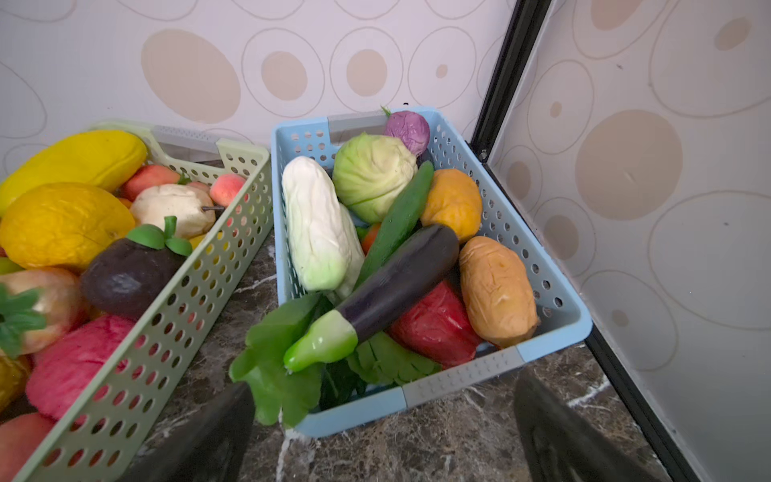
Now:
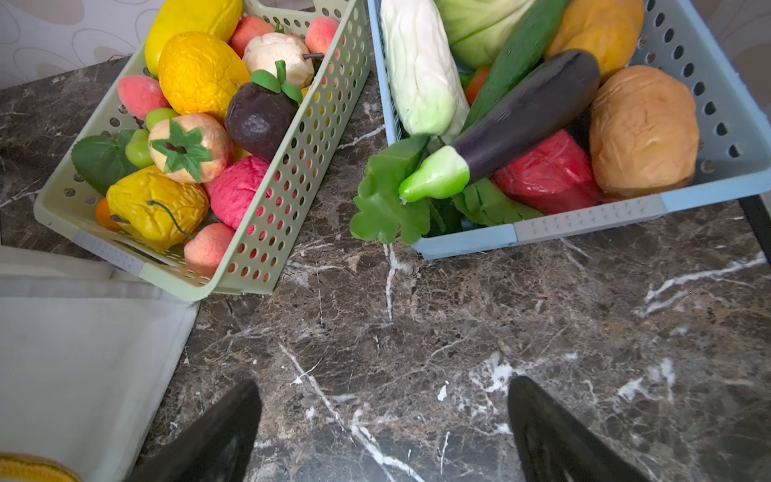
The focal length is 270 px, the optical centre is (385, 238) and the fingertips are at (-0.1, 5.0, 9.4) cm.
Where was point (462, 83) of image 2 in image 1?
[358, 235]
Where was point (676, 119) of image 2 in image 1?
[514, 281]
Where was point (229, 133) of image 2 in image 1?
[83, 293]
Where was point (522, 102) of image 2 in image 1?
[399, 269]
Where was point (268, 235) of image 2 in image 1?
[111, 422]
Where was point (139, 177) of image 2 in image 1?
out of view
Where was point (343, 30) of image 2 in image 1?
[248, 188]
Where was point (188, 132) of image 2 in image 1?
[17, 295]
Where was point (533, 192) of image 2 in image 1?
[422, 341]
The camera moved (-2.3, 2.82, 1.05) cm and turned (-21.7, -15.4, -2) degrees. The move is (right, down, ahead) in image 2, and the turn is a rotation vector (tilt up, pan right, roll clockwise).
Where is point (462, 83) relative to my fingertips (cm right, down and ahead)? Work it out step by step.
In image 1: (358, 235)
Lens distortion: small, but non-square pixels can throw off triangulation
Estimated depth: about 25.8 cm
Right of the camera: about 7.4 cm
Down from the camera: about -13.9 cm
Offset = (right, down, depth) - fingertips = (7.4, -13.9, 25.8) - (-0.1, 5.0, 9.4) = (7.5, -18.9, 16.4) cm
Between the fingers? no
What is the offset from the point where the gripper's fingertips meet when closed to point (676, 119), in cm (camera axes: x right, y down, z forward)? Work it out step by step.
In image 1: (514, 281)
Lens distortion: small, but non-square pixels can throw off triangulation
Estimated depth: about 15.7 cm
Right of the camera: about 17.0 cm
Down from the camera: about -6.5 cm
Offset = (right, down, depth) - fingertips = (17.0, -6.5, 15.7) - (-0.1, 5.0, 9.4) = (17.1, -11.5, 6.3) cm
Between the fingers? no
